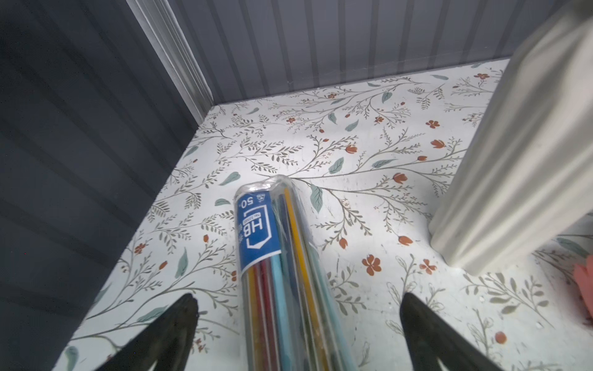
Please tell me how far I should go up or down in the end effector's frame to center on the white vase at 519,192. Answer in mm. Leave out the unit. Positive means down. -38
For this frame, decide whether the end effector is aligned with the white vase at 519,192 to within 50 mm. no
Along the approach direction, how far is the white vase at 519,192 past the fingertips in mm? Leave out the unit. 30
